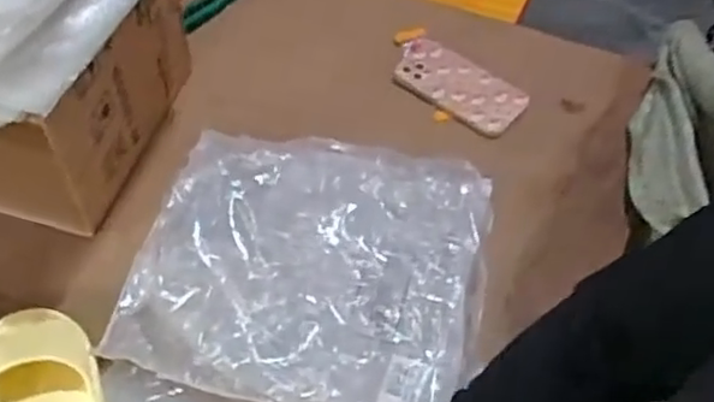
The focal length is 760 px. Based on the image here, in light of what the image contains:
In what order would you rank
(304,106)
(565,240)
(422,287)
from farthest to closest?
1. (304,106)
2. (565,240)
3. (422,287)

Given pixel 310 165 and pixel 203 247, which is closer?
pixel 203 247

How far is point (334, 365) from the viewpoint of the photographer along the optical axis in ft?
2.428

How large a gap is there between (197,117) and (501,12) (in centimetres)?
42.8

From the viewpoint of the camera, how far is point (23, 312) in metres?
0.760

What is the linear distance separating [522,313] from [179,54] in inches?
19.87

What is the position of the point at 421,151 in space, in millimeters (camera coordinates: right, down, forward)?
(76, -58, 931)

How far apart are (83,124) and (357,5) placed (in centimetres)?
44.1

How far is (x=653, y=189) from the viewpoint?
862mm

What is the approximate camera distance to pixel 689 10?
6.029ft

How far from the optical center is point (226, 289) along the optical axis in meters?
0.772

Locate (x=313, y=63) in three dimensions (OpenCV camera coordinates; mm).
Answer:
(-57, -174, 991)

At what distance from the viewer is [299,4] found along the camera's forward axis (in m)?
1.054

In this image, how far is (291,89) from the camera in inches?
38.14

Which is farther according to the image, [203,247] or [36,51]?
[203,247]

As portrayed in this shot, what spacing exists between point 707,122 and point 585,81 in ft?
0.462

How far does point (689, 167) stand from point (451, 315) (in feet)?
1.081

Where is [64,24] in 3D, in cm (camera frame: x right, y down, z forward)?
(-25.4, -15.1, 66.0)

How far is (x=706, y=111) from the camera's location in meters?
0.895

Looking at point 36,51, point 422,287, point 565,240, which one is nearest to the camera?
point 36,51

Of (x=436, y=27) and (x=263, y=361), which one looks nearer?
(x=263, y=361)

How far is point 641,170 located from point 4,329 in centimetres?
70.5

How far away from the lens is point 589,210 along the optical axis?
872mm
